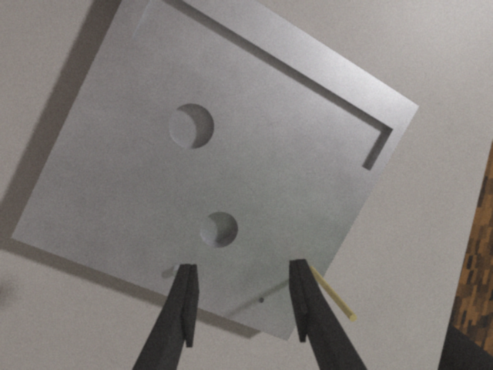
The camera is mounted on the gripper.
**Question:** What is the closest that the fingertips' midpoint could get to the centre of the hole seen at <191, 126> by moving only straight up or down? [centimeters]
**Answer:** 5 cm

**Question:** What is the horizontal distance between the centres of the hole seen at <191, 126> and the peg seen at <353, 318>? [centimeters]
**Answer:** 13 cm

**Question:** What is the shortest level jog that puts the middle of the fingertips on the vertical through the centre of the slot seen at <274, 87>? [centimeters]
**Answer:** 8 cm

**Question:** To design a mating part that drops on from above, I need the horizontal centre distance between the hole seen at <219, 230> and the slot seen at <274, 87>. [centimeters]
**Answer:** 10 cm

